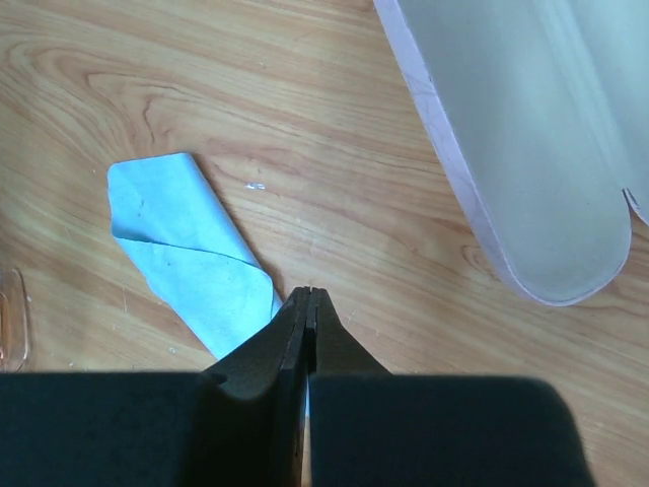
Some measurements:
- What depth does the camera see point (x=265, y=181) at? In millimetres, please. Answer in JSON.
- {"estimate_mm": 205}
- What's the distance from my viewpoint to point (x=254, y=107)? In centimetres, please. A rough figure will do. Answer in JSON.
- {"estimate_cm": 20}
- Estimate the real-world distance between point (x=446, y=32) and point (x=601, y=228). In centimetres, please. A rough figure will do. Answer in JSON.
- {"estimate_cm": 9}
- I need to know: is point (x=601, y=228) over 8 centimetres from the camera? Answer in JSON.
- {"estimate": true}
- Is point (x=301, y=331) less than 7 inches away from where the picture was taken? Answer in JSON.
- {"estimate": true}
